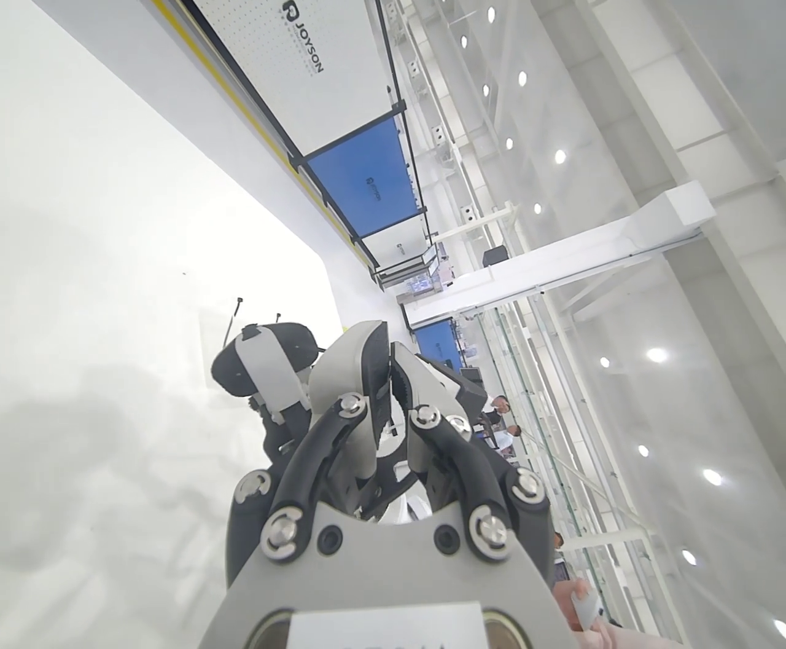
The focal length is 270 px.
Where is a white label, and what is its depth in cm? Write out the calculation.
Location: (443, 618)
Endpoints: (290, 625), (483, 625)
Size in pixels = 483 - 290 = 193 px
Real size: about 3.5 cm
Distance from the camera = focal length * real size / size in pixels = 270 * 3.5 / 193 = 4.9 cm
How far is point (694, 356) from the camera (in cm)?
290.5
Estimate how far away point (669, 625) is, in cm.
363.9
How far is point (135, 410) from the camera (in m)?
0.219
